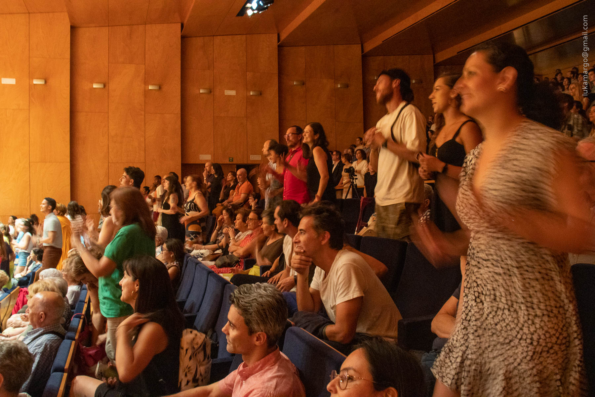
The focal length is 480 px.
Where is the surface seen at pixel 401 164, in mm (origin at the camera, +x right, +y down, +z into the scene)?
(551, -178, 2543)

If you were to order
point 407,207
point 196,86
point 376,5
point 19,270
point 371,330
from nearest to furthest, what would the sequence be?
point 371,330
point 407,207
point 19,270
point 376,5
point 196,86

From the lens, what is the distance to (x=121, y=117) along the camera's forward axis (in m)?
9.84

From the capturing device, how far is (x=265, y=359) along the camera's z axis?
1634 mm

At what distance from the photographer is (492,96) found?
3.53ft

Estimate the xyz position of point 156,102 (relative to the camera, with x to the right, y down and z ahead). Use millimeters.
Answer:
(-2940, -2007, 9992)

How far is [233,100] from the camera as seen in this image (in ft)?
34.4

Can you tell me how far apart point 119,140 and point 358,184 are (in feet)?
16.8

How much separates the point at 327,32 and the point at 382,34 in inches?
48.0

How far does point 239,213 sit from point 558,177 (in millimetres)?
4420

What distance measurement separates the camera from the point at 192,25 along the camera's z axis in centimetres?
969

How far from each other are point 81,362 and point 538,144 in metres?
2.71

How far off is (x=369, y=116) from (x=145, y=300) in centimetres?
997

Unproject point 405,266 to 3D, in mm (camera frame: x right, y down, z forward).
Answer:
(588, 367, 2596)

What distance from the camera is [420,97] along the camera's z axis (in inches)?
453

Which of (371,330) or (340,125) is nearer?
(371,330)

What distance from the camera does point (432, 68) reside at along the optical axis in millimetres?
11477

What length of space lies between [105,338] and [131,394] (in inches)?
44.6

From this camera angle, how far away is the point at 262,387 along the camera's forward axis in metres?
1.54

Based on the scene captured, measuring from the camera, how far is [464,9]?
8.42m

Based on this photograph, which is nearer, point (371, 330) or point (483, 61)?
point (483, 61)

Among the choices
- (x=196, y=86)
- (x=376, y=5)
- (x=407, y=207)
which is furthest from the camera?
(x=196, y=86)

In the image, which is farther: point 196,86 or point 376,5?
point 196,86
